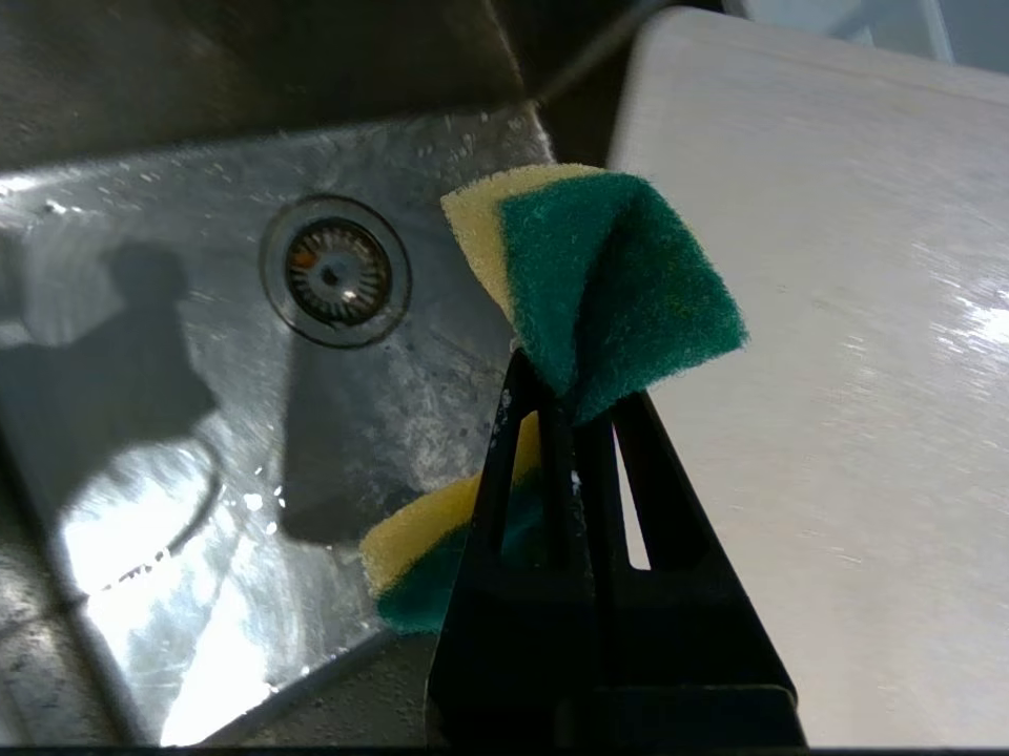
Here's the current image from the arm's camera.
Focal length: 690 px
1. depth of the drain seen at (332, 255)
Approx. 0.524m.
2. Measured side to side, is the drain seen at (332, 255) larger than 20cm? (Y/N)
N.
